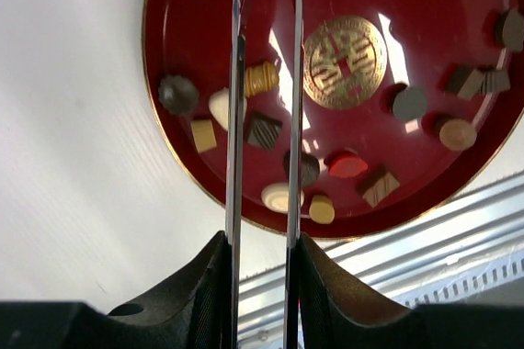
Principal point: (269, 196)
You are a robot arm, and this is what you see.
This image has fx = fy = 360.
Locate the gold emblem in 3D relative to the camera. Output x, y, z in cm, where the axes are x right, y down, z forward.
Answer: [6.0, -10.4, 28.7]
